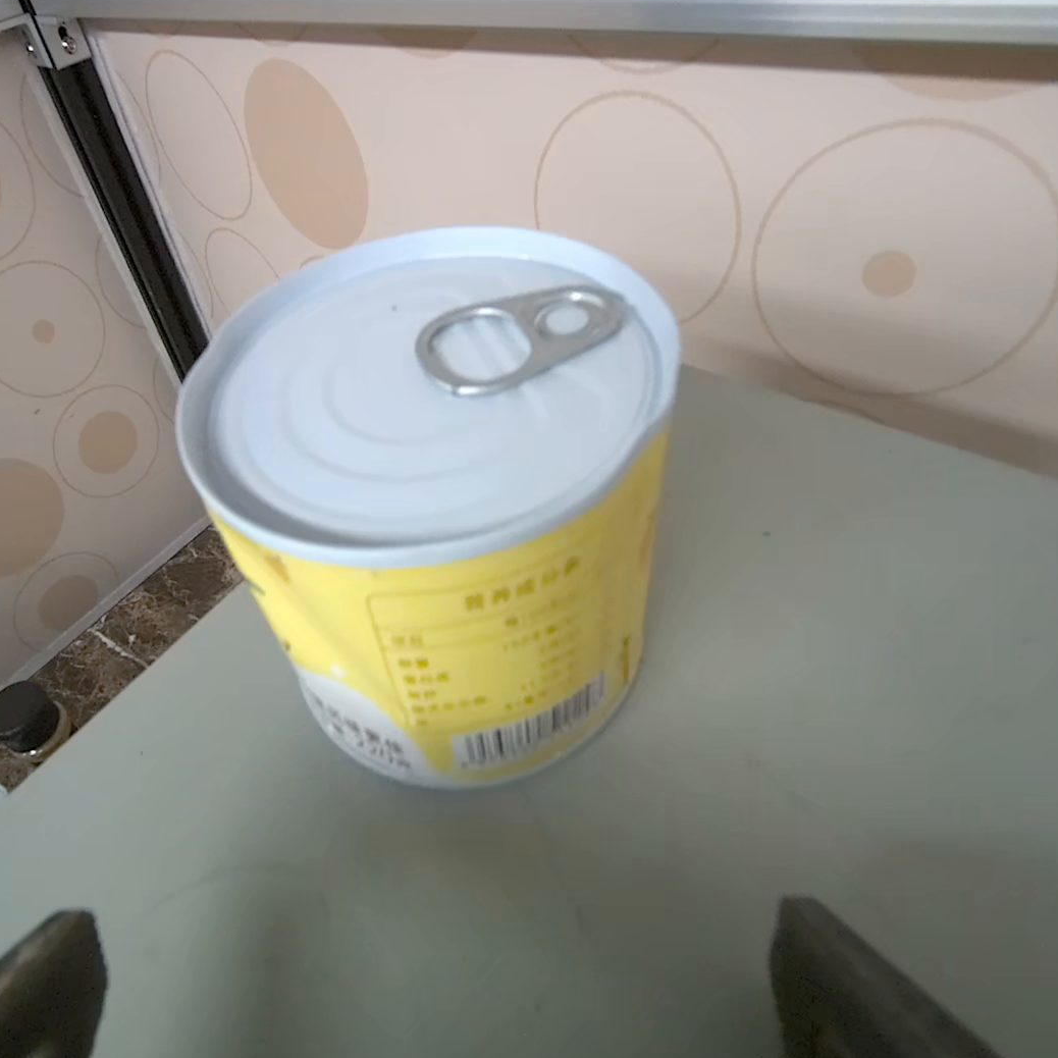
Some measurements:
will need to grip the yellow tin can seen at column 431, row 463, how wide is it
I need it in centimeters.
6.5

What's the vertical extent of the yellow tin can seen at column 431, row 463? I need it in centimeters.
6.1

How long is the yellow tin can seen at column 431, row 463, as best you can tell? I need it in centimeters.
9.3

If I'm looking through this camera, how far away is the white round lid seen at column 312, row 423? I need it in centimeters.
10.4

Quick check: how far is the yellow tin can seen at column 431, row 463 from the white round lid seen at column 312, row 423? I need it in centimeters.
2.2

